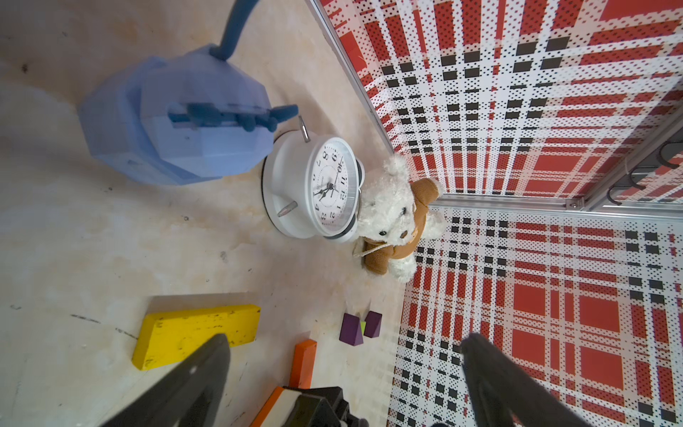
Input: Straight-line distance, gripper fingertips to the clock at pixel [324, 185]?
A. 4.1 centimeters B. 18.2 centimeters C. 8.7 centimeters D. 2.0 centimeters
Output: B
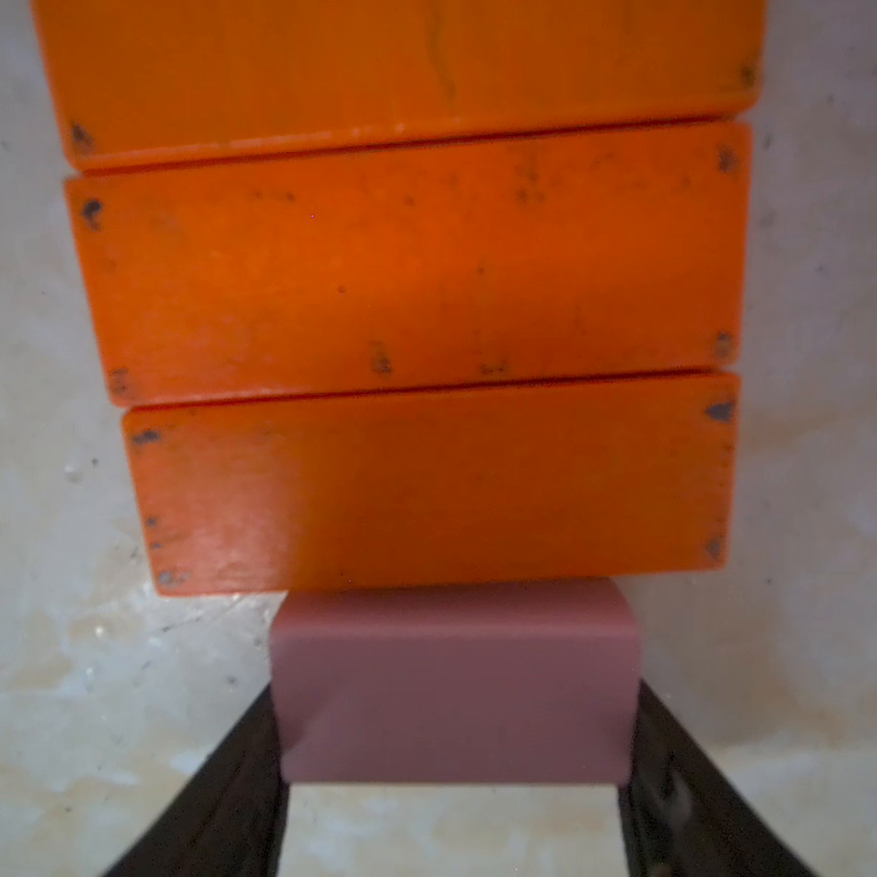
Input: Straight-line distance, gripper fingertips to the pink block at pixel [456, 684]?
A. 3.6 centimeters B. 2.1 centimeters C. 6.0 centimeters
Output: B
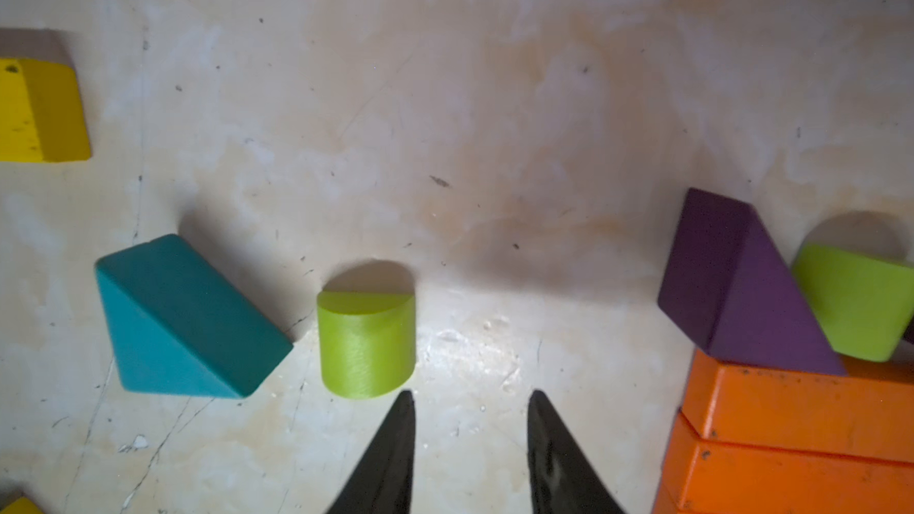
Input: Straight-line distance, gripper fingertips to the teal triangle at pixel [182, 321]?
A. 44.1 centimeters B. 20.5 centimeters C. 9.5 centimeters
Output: C
